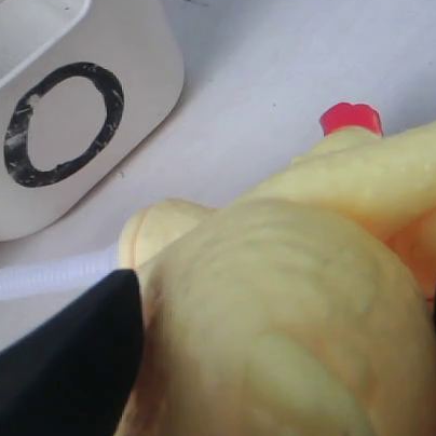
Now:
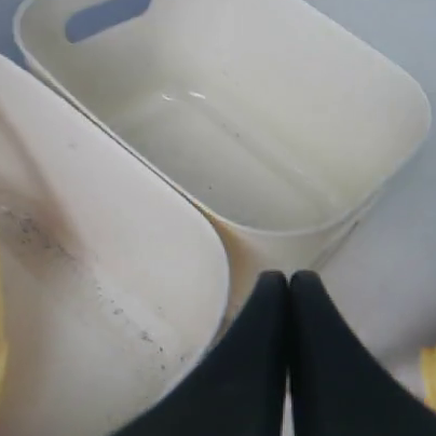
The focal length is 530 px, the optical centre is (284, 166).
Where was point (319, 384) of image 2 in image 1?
on the gripper
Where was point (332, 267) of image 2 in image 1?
[155, 135]
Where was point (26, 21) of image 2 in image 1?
out of view
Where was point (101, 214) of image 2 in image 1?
out of view
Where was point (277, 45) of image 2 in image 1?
out of view
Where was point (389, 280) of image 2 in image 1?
[231, 137]
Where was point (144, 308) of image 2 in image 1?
out of view
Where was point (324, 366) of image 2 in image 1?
on the gripper
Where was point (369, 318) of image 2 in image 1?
[191, 193]
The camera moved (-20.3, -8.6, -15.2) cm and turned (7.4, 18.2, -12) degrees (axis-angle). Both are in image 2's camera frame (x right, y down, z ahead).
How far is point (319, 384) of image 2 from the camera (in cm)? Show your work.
Match in image 1: it moves with the camera, so can't triangulate
Depth ≈ 7.4 cm
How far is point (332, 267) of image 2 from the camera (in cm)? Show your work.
Match in image 1: (155, 135)
Lens distortion: small
With the camera's turn undone = (155, 135) rotated by (-7.4, -18.2, 12) degrees = (-40, 155)
Shift in x = -40 − 332 = -372 px
Pixels from centre = -40 − 284 = -324 px
Depth = (focal length × move right − pixels from centre × move ahead) ÷ shift = (530 × (-20.3) − (-324) × (-15.2)) ÷ (-372) = (-10759 − 4924.8) ÷ (-372) = -15683.8 ÷ (-372) = 42.2 cm
